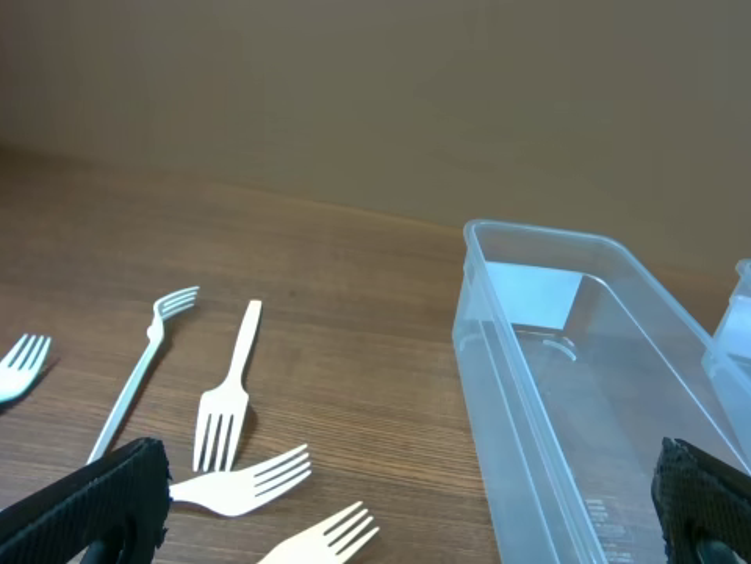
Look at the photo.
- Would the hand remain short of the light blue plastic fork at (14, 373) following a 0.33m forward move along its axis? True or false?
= false
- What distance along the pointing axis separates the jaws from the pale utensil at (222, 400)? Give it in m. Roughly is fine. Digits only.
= 0.18
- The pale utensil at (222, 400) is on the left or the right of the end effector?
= left
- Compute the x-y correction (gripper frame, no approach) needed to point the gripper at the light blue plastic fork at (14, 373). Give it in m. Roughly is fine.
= left 0.25, then down 0.11
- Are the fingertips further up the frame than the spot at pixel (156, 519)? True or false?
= true
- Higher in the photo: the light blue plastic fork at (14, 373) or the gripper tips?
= the light blue plastic fork at (14, 373)
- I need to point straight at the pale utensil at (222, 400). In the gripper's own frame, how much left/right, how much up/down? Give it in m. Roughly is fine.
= left 0.12, then down 0.13
